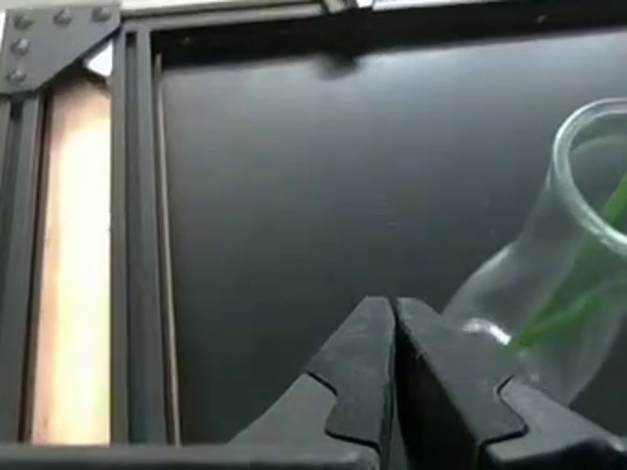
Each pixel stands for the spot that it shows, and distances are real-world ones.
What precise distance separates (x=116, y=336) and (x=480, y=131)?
21.0 centimetres

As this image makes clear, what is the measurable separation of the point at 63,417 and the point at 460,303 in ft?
0.556

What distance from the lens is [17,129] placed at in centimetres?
30.0

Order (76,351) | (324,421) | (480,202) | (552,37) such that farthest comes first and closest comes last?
1. (552,37)
2. (480,202)
3. (76,351)
4. (324,421)

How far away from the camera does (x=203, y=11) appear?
1.125ft

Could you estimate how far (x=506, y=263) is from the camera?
0.274 metres

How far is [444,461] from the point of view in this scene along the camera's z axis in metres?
0.072

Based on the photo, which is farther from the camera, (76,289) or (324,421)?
(76,289)

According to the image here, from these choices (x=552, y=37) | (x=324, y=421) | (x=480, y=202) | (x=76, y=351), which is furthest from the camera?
(x=552, y=37)

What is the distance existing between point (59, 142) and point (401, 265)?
179 millimetres

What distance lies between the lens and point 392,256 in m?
0.280

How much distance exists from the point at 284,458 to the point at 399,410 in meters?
0.060

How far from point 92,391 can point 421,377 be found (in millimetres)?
192

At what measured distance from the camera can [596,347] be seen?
252 millimetres

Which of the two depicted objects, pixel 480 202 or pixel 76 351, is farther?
pixel 480 202

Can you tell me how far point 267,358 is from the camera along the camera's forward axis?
251 millimetres

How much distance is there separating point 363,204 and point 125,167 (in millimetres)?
116

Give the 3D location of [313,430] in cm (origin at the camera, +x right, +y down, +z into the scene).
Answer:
(0.0, 2.0, 6.1)

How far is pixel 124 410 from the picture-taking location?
0.749 feet

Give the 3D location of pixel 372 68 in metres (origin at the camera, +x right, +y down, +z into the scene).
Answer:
(0.034, -0.096, 0.342)

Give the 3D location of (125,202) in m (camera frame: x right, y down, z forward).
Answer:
(-0.087, -0.015, 0.281)

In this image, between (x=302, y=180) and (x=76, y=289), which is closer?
(x=76, y=289)

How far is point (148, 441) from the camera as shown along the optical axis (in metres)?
0.226
